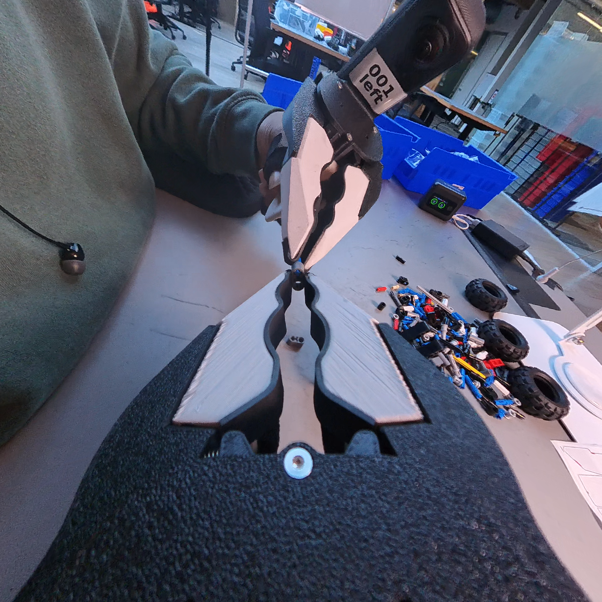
(1) Less than 60 in between the lens and pixel column 592, row 144? Yes or no?
Solution: no
(2) Note to self: check how much farther pixel column 275, row 154 is from the camera than pixel column 473, row 421. Use inches. Round it.
Solution: 5 in
(3) What's the camera depth reading for pixel column 456, row 308 in inches? Round it.
Solution: 14 in
(4) Judge whether pixel column 474, row 183 lies more than 10 in away from the camera. Yes or no?
Solution: yes
(5) How far is pixel column 473, row 421 located from pixel column 430, row 105 in inches? Round it.
Solution: 157 in
